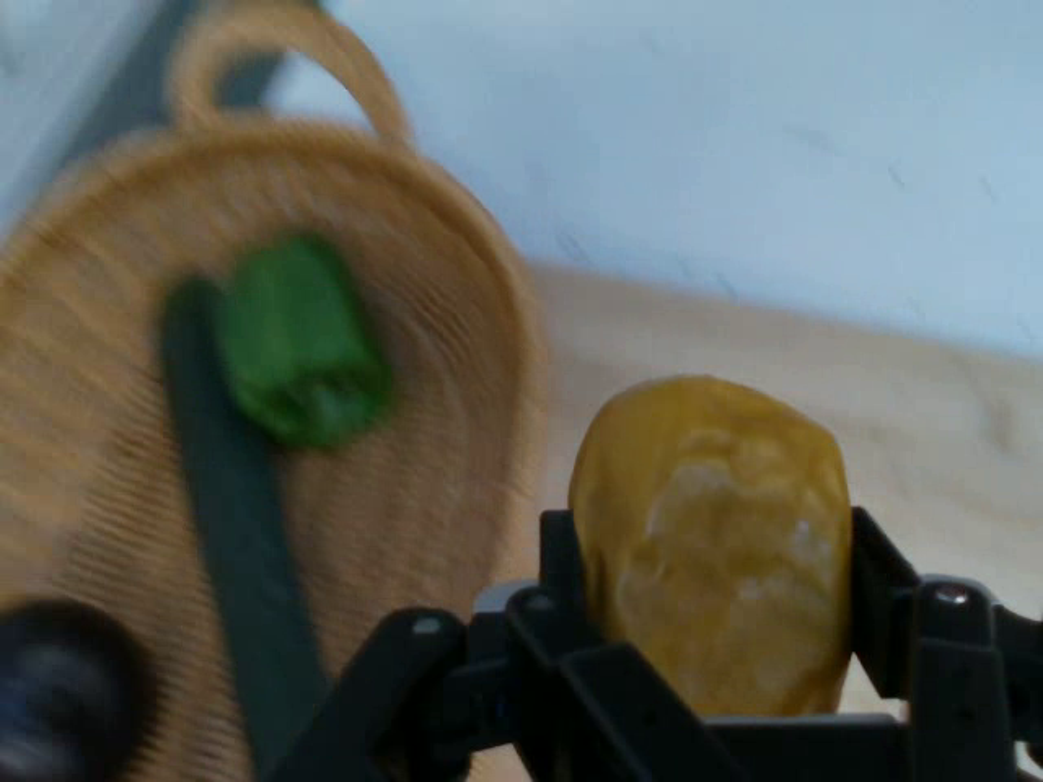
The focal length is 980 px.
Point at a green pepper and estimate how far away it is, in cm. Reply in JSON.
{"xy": [302, 346], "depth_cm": 40.5}
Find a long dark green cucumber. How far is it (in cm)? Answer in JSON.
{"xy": [235, 523], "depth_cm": 40.5}
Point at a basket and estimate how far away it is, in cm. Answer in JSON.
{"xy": [98, 409], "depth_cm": 47.7}
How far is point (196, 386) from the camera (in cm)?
43.3
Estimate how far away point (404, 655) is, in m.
0.125
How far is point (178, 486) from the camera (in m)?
0.474
